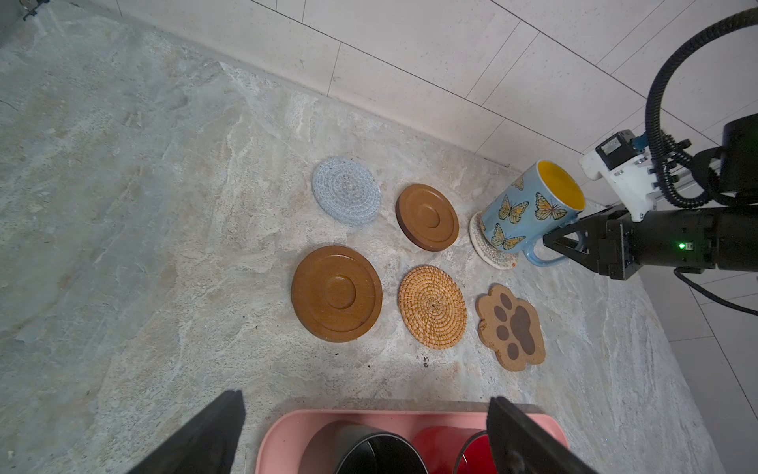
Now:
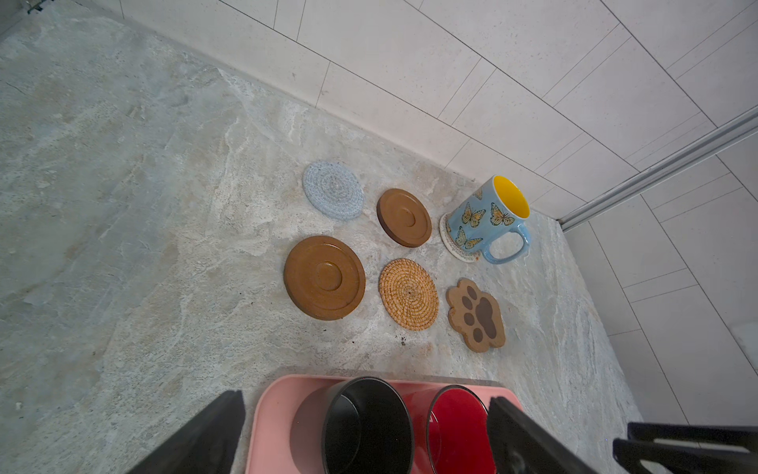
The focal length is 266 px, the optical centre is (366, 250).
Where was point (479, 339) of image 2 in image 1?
[514, 356]
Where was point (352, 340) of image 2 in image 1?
[367, 364]
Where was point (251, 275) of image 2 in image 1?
[255, 295]
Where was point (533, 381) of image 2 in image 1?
[579, 403]
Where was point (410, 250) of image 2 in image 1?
[434, 255]
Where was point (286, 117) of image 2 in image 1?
[294, 110]
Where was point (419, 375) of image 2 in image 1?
[444, 401]
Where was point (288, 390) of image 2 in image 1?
[295, 426]
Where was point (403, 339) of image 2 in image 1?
[425, 360]
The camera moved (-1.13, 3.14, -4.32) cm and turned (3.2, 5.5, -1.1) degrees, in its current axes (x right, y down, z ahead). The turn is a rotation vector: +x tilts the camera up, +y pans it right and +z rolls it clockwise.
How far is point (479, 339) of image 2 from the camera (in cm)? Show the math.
Match in image 1: (514, 356)
Lens distortion: small, but non-square pixels can throw off triangulation
Depth ≈ 43.1 cm
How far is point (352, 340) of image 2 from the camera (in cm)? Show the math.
Match in image 1: (367, 364)
Lens distortion: small, but non-square pixels can throw off triangulation
Depth ≈ 33.9 cm
